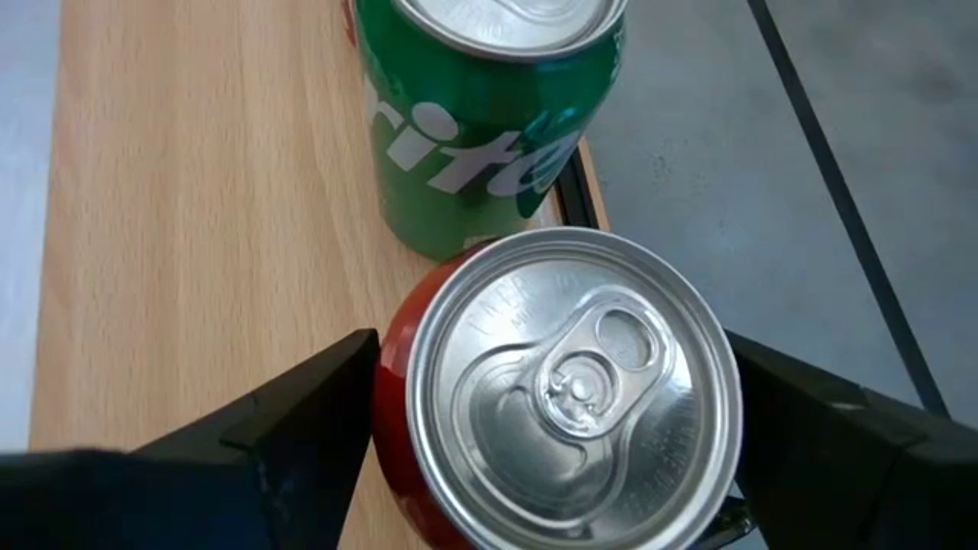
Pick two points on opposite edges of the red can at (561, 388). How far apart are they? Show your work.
Physical size ~ 6.1 cm
Edge pixels: (375, 388), (738, 388)
Size in the image = 738 - 375 = 363 px
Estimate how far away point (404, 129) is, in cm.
12.3
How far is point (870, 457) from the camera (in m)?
0.062
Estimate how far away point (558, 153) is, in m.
0.130
